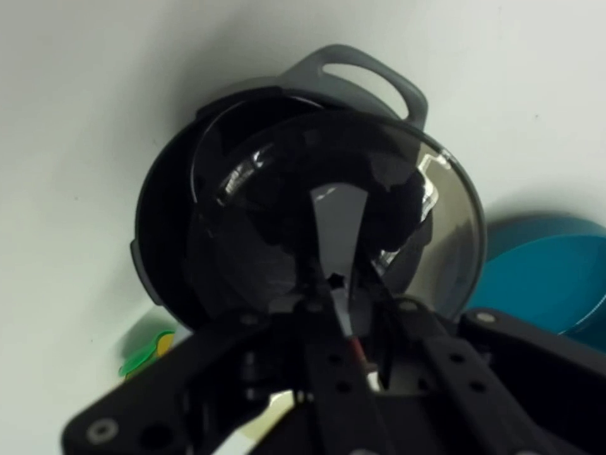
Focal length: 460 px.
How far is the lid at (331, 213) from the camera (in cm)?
16.5
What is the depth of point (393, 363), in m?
0.122
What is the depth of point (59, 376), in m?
0.348
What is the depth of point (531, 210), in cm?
26.5
